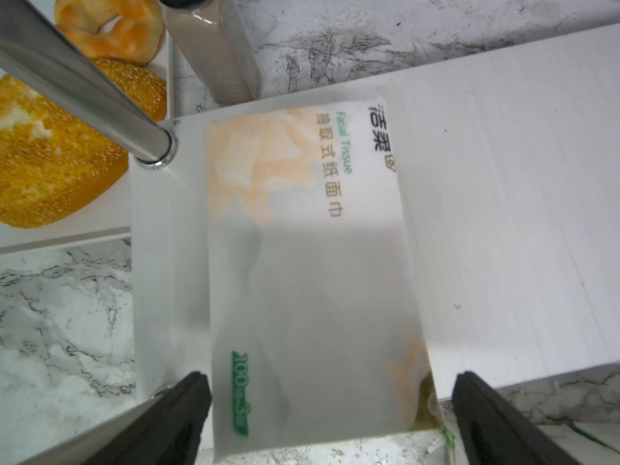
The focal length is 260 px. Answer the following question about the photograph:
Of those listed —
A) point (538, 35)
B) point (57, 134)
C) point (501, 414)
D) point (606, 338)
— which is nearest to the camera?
point (501, 414)

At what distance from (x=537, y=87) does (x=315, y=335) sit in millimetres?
199

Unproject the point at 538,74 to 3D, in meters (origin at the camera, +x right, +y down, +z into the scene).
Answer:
(0.147, -0.095, 0.160)

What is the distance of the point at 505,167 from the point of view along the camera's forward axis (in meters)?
0.15

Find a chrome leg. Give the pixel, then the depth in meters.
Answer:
[107,100], 0.131 meters

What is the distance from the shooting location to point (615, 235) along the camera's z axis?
138 mm

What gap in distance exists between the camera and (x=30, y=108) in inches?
8.10

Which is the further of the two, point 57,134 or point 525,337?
point 57,134

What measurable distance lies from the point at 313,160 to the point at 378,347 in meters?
0.08

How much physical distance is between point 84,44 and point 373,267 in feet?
1.09

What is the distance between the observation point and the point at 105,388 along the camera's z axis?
21.8cm

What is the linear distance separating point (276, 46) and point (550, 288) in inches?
12.04

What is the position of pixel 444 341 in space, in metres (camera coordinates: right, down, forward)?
(0.075, 0.057, 0.140)

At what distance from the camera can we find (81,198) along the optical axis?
0.775 ft

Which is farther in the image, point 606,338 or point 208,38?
point 208,38

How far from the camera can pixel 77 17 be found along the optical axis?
26.6cm

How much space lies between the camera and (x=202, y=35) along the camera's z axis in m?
0.19

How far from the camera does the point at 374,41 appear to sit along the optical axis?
0.27m
